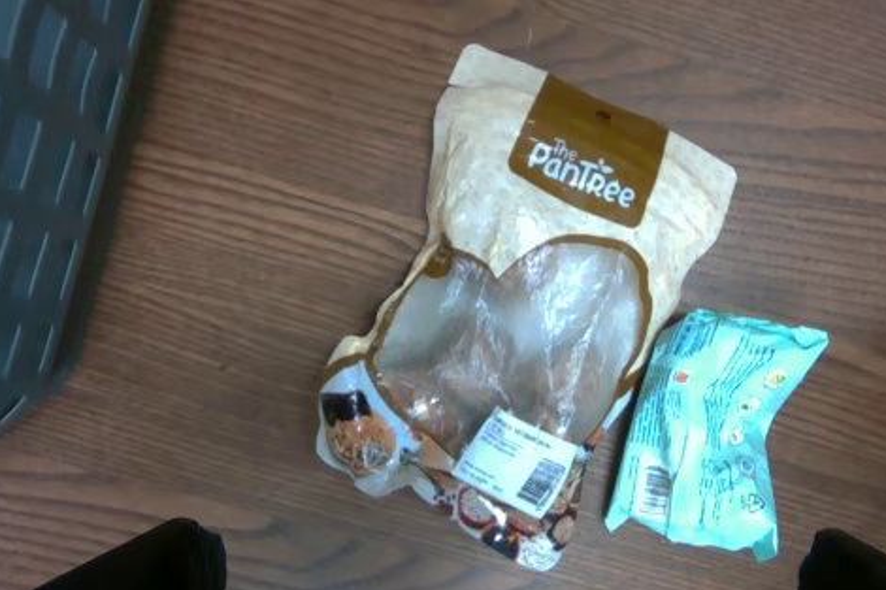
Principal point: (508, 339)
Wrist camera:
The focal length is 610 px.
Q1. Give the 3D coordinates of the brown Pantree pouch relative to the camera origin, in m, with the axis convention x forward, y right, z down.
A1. [0.276, -0.015, 0.025]

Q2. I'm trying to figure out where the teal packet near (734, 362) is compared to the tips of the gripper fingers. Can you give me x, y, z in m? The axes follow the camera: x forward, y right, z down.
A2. [0.191, 0.107, -0.023]

